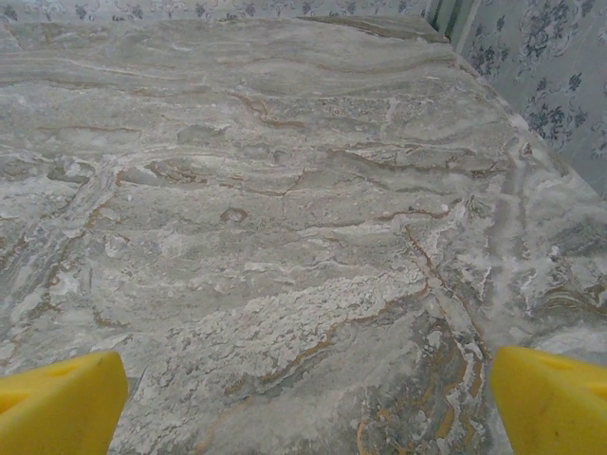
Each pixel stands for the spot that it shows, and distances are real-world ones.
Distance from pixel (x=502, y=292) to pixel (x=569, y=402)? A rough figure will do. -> 129 millimetres
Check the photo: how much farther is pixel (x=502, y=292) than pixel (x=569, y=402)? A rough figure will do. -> 119 millimetres
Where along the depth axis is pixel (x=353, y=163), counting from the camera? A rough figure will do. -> 242 millimetres
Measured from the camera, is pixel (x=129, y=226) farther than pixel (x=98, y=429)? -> Yes
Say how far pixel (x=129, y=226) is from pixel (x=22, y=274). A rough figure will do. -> 52 millimetres
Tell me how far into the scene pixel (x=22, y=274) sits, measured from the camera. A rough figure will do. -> 175 millimetres
